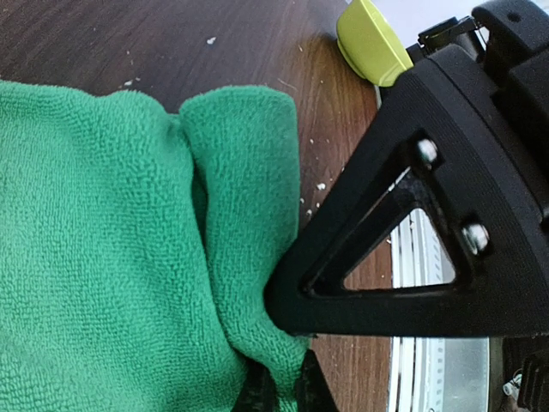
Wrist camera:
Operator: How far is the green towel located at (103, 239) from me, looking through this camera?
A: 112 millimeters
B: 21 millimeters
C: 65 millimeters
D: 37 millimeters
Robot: C
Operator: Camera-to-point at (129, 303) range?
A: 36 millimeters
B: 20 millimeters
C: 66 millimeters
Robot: C
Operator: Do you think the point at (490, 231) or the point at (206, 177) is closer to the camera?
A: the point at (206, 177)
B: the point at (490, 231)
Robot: B
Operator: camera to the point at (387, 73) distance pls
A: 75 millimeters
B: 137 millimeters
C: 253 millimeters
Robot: C
